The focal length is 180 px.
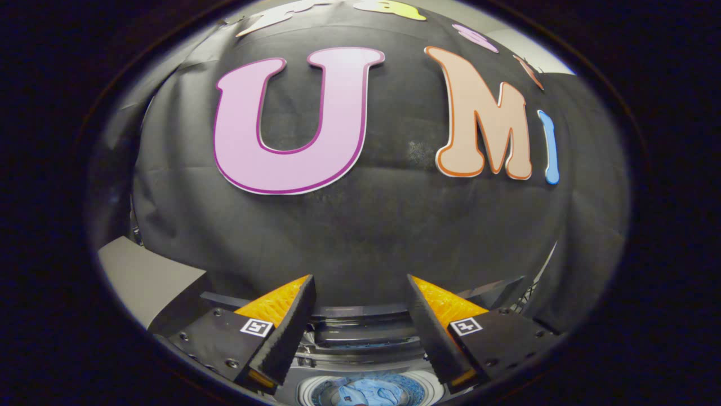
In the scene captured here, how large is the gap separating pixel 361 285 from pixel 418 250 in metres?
0.110

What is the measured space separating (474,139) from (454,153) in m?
0.047

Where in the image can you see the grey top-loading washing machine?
(361, 332)

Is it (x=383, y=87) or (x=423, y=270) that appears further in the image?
(x=423, y=270)

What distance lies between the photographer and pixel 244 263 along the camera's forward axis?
245 mm

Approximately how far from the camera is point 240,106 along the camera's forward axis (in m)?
0.182

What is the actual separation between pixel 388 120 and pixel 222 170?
24.7cm

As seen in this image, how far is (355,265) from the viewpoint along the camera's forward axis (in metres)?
0.263

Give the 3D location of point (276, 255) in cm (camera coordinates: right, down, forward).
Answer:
(-13.3, 7.7, 24.7)

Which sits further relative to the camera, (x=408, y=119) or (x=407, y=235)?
(x=407, y=235)

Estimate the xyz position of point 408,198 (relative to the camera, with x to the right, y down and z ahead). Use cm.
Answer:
(5.7, -1.9, 24.2)

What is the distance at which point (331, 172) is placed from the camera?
0.222 metres

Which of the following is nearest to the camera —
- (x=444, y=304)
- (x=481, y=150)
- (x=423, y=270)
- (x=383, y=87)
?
(x=444, y=304)

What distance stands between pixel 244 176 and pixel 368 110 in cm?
19.4

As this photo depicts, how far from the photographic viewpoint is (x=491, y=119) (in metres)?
0.213

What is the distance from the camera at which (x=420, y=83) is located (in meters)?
0.196

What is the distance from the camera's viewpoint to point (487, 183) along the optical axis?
0.816 ft

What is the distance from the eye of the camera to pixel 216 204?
0.215 metres
